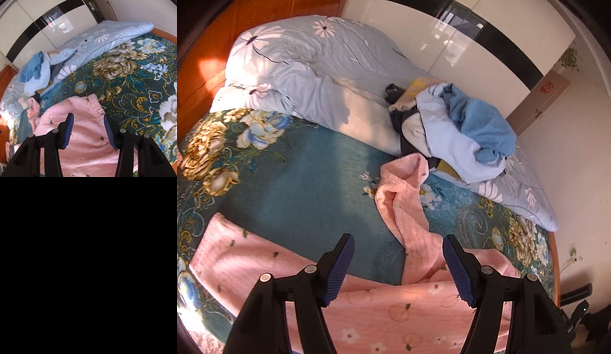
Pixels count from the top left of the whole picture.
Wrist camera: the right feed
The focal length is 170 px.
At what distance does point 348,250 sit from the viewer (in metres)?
0.097

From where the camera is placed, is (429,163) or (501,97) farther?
(501,97)

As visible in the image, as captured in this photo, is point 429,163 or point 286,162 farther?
point 429,163

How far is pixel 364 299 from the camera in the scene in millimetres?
236

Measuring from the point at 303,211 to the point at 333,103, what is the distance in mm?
288

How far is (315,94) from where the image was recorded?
1.164 feet

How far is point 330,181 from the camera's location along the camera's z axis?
1.228 feet

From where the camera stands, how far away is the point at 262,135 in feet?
1.124

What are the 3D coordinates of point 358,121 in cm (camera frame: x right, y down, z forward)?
(-10.2, -18.7, 41.6)

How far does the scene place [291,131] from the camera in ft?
1.279

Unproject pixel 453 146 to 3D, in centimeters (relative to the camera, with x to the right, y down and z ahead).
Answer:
(15.3, -12.1, 41.6)

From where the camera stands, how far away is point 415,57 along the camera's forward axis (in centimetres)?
117.0

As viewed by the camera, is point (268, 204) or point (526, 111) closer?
point (268, 204)

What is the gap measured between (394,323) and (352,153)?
415mm

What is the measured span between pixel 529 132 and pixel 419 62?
2.346 metres

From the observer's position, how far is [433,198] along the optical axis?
47.6 centimetres

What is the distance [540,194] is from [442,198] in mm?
897
